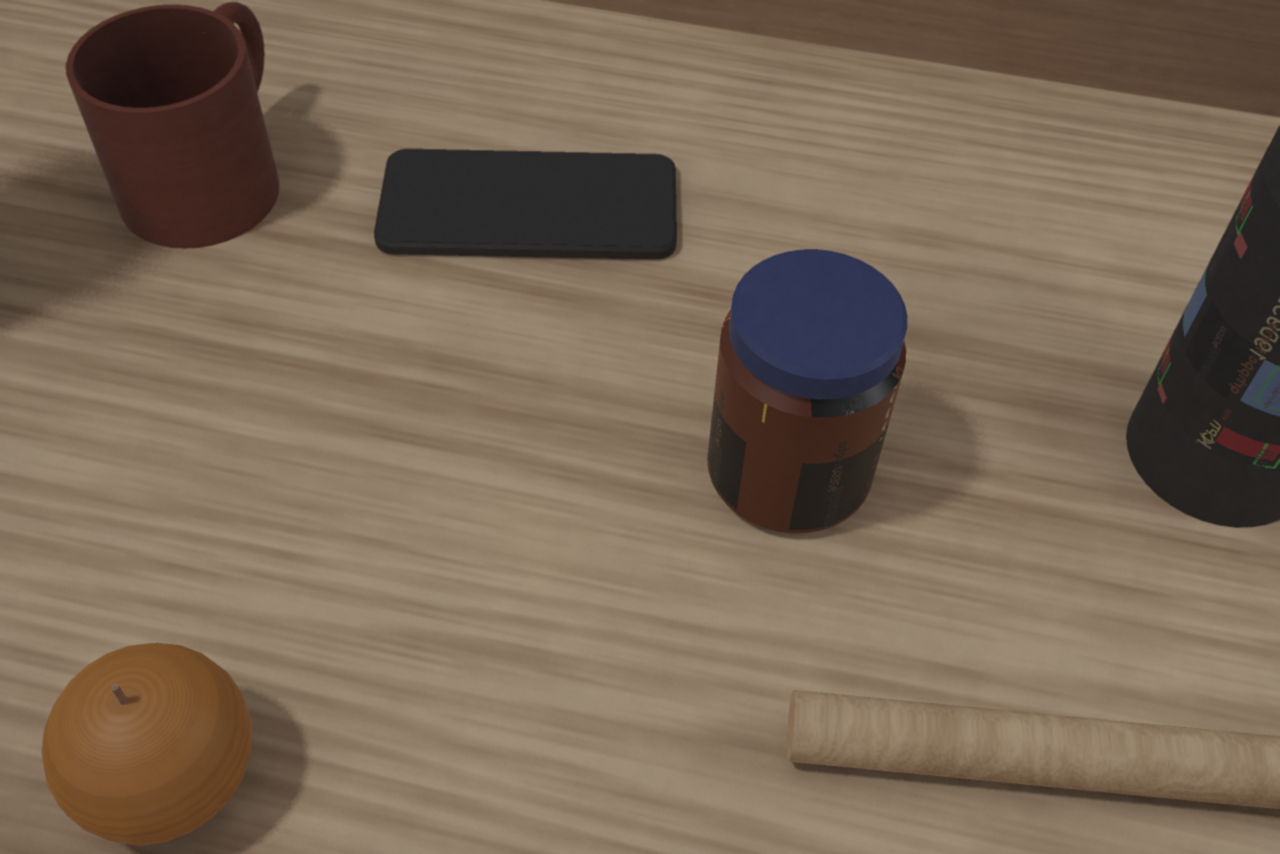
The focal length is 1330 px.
Has the mug @ 190,145 got more than 10 inches of space between it and the camera? Yes or no?

Yes

Compute the depth of the jar @ 805,389 in camera coordinates.

18.3 inches

From where this photo was taken, how far away is the phone @ 527,204?

25.3 inches

What's the range from the camera to point 72,34?

28.6 inches

